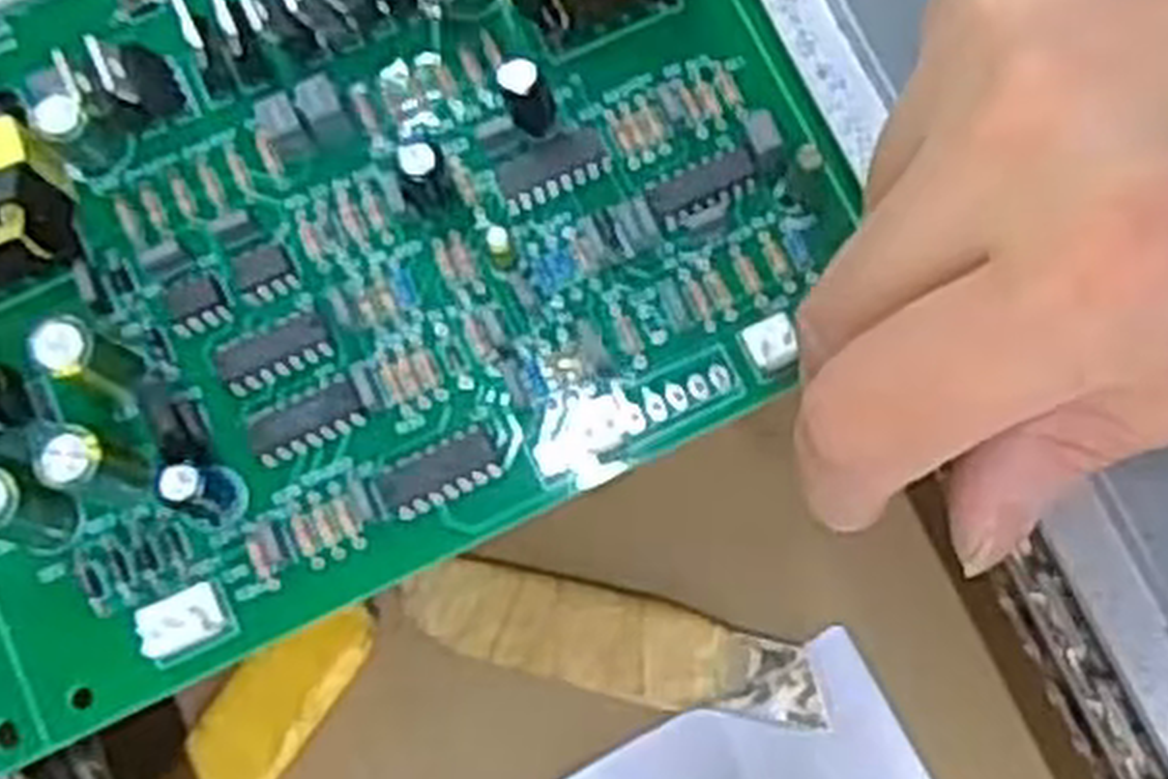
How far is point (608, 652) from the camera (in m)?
0.321
